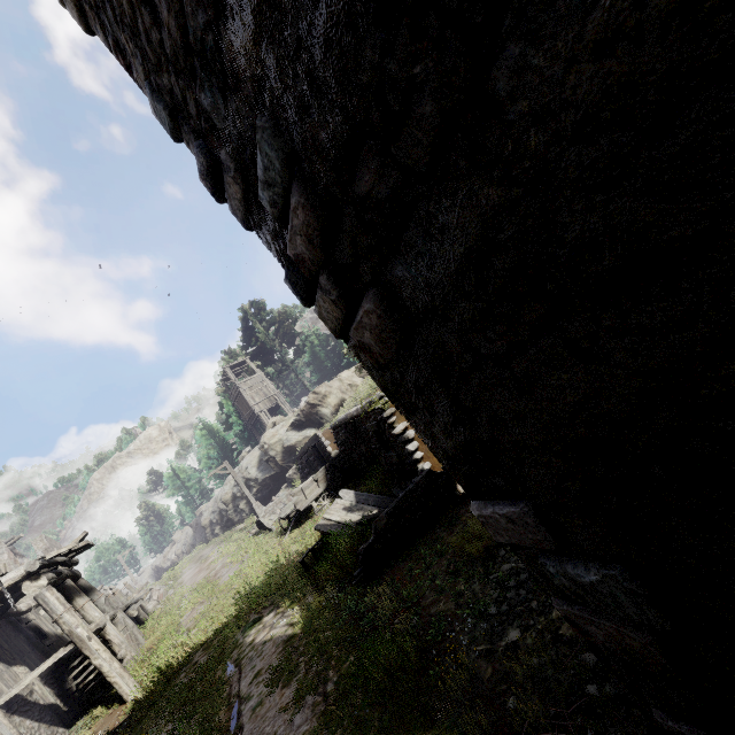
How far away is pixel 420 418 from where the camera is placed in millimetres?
2824

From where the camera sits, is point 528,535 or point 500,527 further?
point 500,527

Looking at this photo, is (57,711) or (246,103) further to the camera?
(57,711)

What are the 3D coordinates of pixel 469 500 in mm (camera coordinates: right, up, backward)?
(2228, -2907, -8055)

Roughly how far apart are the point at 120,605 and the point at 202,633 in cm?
615

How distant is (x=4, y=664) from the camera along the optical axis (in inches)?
436

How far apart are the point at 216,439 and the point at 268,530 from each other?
3989 centimetres

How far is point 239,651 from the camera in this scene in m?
8.46

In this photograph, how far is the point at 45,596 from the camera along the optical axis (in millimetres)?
10594

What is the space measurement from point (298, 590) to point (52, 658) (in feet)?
24.6

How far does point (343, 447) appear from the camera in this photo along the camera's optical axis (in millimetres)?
17188

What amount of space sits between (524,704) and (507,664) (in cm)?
36

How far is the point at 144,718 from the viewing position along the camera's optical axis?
870 cm

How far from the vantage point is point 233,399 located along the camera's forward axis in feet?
129

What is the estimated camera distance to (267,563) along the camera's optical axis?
12641 mm

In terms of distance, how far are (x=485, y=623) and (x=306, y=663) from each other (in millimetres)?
3474

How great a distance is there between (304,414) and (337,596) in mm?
21049

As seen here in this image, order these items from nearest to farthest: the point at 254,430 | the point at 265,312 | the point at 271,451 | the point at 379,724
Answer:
the point at 379,724 < the point at 271,451 < the point at 254,430 < the point at 265,312

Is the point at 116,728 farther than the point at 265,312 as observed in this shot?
No

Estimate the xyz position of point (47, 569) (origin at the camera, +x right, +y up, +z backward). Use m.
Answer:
(-10.89, -6.86, -12.51)

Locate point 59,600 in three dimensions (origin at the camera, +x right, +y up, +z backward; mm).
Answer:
(-9013, -6798, -10742)

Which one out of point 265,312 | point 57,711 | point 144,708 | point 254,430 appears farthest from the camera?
point 265,312

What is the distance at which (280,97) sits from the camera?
2064mm
